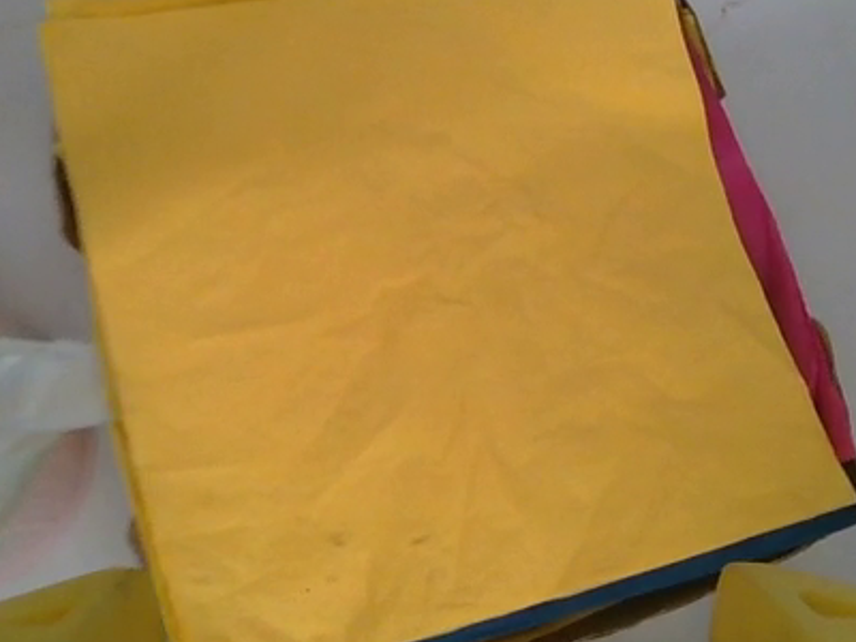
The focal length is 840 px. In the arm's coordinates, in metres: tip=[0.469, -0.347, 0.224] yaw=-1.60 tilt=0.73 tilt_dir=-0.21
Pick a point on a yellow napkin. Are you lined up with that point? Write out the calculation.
Yellow napkin: pixel (452, 371)
Going straight down, the gripper lands at: (355, 560)
Offset right in the picture ≈ 0.027 m
Offset up in the picture ≈ 0.053 m
Picture right, in the arm's axes = (cos(yaw), sin(yaw)) = (cos(-1.60), sin(-1.60)) = (-0.029, -1.000)
Picture up, in the arm's axes = (-sin(yaw), cos(yaw)) = (1.000, -0.029)
Move = offset right × picture right + offset up × picture up = 0.027 × (-0.029, -1.000) + 0.053 × (1.000, -0.029) = (0.052, -0.029) m
Goal = tip + move = (0.469, -0.347) + (0.052, -0.029) = (0.521, -0.376) m
Length of the move = √(0.052² + (-0.029)²) = 0.060 m
Lined up (within 0.02 m)? 0.060 ≥ 0.02, so no
